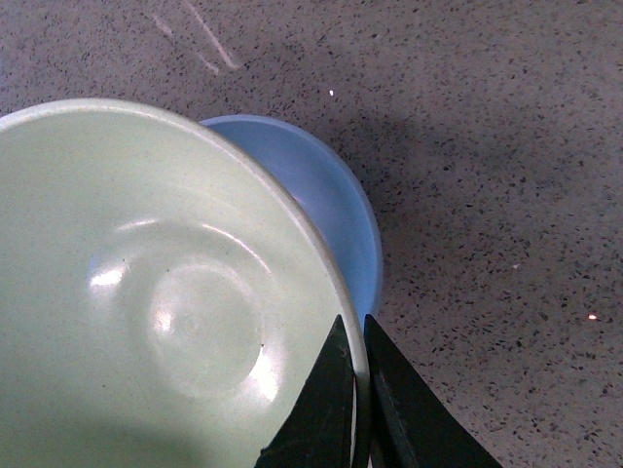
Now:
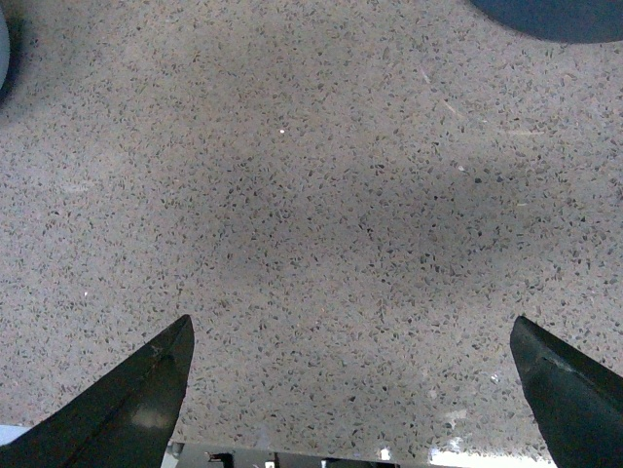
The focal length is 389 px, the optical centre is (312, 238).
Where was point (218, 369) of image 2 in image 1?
out of view
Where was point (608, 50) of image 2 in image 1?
out of view
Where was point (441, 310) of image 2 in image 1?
out of view
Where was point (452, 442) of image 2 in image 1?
out of view
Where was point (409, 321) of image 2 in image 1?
out of view
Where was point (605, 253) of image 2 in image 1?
out of view
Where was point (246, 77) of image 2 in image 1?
out of view
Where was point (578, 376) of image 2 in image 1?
on the gripper
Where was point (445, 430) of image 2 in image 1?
out of view
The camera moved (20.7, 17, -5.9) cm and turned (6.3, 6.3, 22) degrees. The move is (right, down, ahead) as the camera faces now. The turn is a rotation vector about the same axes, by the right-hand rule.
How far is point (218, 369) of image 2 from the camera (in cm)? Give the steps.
In image 1: out of view, so can't triangulate
Depth ≈ 21.3 cm
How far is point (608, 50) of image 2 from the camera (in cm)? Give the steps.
In image 1: out of view, so can't triangulate
Depth ≈ 18.9 cm
